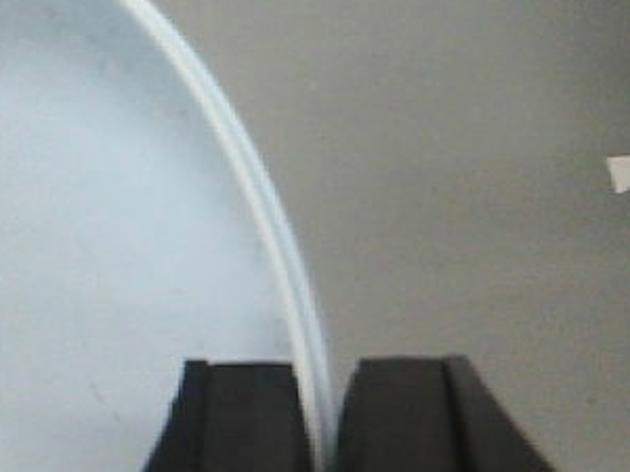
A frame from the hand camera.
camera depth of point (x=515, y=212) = 141.7 centimeters
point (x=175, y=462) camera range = 9.6 centimeters
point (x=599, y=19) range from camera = 165.5 centimeters
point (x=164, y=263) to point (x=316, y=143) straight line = 139.1 centimeters
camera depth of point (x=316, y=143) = 153.8 centimeters
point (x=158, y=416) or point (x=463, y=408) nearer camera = Point (x=463, y=408)
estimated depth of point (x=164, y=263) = 15.4 centimeters
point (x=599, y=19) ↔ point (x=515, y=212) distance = 43.8 centimeters
